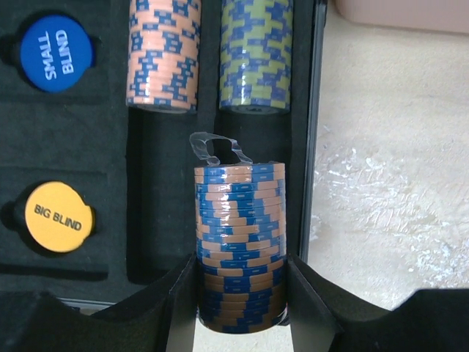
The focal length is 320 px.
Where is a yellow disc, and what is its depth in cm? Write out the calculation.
Pixel: (58, 214)
Edge pixels: (32, 192), (82, 242)
Span in the image = sqrt((82 - 32)^2 + (242 - 192)^2) = 71 px
True span: about 4.8 cm
Distance from the camera = focal length * true span / span in the image = 320 * 4.8 / 71 = 21.6 cm
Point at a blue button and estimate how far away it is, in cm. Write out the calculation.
Pixel: (56, 45)
Edge pixels: (29, 78), (81, 26)
Span in the image = sqrt((81 - 29)^2 + (78 - 26)^2) = 74 px
True span: about 4.9 cm
Distance from the camera = focal length * true span / span in the image = 320 * 4.9 / 74 = 21.2 cm
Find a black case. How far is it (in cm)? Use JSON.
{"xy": [31, 136], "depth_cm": 19.1}
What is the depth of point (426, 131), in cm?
22.4
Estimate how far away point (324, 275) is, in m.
0.24
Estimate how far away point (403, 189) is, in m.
0.23
